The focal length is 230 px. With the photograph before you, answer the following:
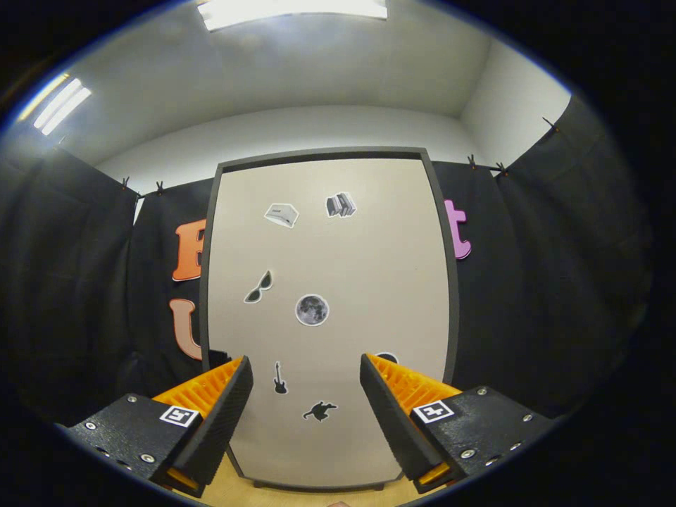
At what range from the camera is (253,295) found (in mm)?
280

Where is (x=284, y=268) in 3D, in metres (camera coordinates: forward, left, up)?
(0.288, 0.068, -0.022)

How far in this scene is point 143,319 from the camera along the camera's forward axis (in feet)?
2.557

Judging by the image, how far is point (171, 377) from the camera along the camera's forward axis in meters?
0.742

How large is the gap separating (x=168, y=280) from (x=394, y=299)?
1.023 m

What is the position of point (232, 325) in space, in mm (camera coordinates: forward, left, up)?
(269, 139, -110)

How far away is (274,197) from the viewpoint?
0.311m

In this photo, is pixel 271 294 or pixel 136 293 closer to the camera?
pixel 271 294

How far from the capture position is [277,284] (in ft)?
0.929

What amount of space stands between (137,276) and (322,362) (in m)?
1.100

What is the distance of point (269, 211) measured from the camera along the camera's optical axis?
0.306m

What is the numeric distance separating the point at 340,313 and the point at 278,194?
0.204m

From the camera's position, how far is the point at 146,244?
851mm

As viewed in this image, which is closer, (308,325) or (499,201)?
(308,325)

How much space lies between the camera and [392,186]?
0.312m

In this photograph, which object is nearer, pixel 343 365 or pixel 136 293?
pixel 343 365

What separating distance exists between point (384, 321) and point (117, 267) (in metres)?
1.220

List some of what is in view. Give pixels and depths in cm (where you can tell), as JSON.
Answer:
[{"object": "guitar", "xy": [277, 382], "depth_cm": 25.1}, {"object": "wooden floor", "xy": [245, 489]}, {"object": "shoe cabinet", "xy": [332, 282], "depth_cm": 28.4}, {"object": "moon", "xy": [311, 309], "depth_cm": 27.6}]
